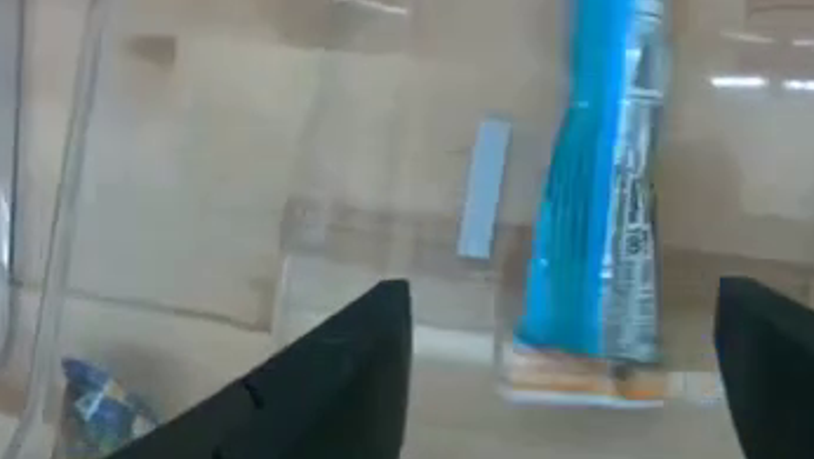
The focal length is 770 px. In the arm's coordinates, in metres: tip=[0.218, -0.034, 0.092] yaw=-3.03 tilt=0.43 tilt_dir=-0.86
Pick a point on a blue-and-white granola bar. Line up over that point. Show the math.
Blue-and-white granola bar: pixel (610, 173)
Going straight down, the gripper lands at: (638, 258)
Gap right in the picture ~ -0.007 m
Gap up in the picture ~ 0.021 m
Picture right, in the arm's axes = (cos(yaw), sin(yaw)) = (cos(-3.03), sin(-3.03)) = (-0.994, -0.111)
Picture up, in the arm's axes = (-sin(yaw), cos(yaw)) = (0.111, -0.994)
Move = gap right * picture right + gap up * picture up = -0.007 * (-0.994, -0.111) + 0.021 * (0.111, -0.994) = (0.009, -0.020) m
Goal = tip + move = (0.218, -0.034) + (0.009, -0.020) = (0.227, -0.054) m
Length of the move = sqrt(0.009**2 + (-0.020)**2) = 0.022 m
Lined up already (within 0.02 m)? 0.022 >= 0.02, so no
